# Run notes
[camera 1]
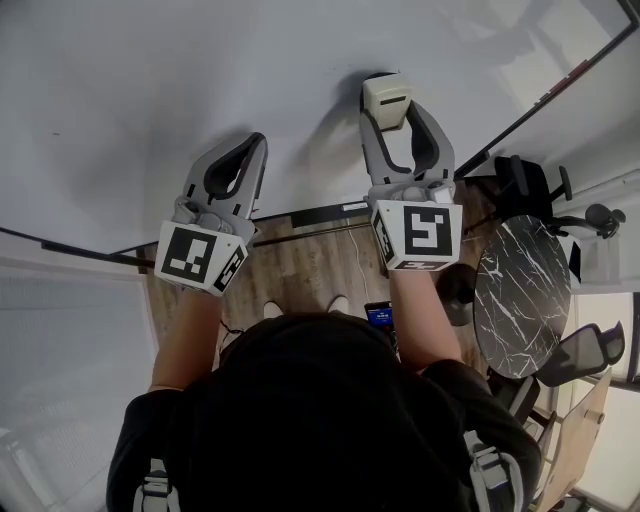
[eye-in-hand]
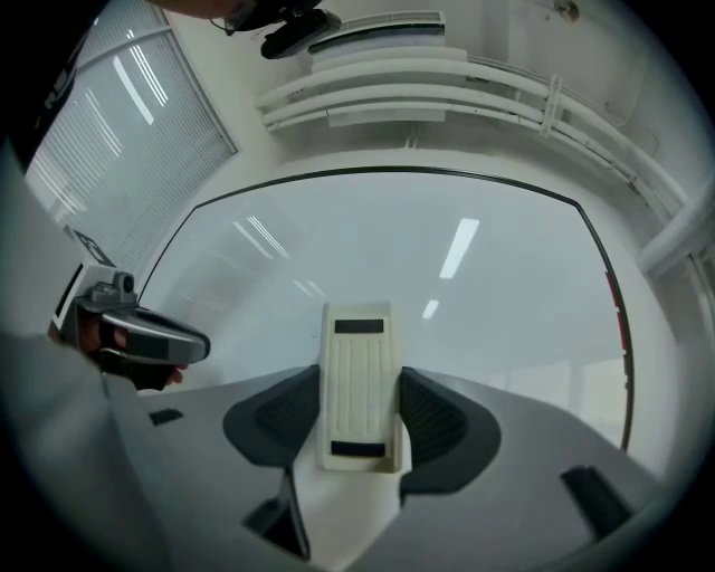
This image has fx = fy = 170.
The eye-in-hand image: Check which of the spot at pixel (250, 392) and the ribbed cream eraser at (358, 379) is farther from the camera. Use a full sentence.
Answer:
Of the two, the spot at pixel (250, 392) and the ribbed cream eraser at (358, 379), the farther is the spot at pixel (250, 392).
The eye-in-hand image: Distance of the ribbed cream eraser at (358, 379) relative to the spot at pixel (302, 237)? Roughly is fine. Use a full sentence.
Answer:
The distance from the spot at pixel (302, 237) to the ribbed cream eraser at (358, 379) is 21cm.
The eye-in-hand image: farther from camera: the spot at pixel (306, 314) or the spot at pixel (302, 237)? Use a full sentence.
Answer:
When the spot at pixel (306, 314) and the spot at pixel (302, 237) are compared by camera distance, the farther is the spot at pixel (302, 237).
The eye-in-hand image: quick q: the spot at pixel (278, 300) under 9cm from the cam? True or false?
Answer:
False.
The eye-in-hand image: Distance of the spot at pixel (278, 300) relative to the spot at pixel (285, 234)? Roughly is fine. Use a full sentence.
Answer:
In the real scene, the spot at pixel (285, 234) and the spot at pixel (278, 300) are separated by 12cm, point to point.
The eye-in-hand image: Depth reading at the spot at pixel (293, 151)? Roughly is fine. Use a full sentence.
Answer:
The range from the camera to the spot at pixel (293, 151) is 136cm.
